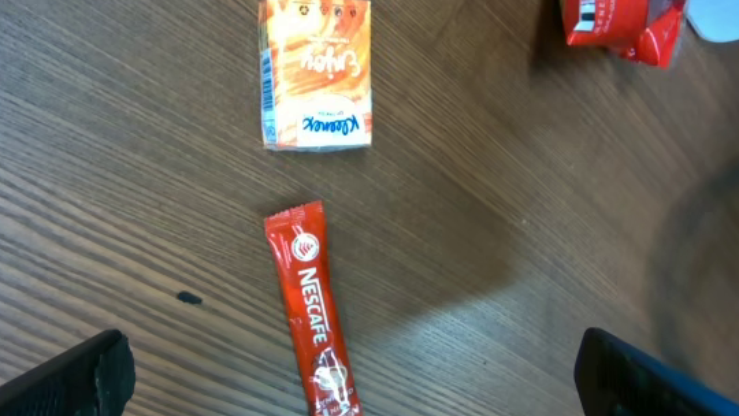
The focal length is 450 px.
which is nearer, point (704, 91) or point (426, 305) Point (426, 305).
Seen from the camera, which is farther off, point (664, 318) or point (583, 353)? Point (664, 318).
